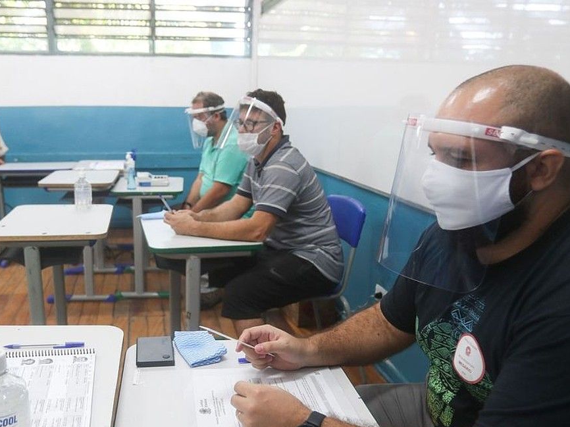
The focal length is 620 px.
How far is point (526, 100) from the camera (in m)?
0.81
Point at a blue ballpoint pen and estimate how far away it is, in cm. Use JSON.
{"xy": [45, 345], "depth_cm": 106.3}
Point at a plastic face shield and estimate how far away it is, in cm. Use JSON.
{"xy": [451, 198], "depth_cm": 90.4}
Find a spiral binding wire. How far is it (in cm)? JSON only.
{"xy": [13, 352], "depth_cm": 102.2}
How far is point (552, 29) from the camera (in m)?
1.26
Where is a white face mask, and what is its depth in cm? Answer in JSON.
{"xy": [467, 193], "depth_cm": 87.8}
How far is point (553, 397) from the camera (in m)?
0.73
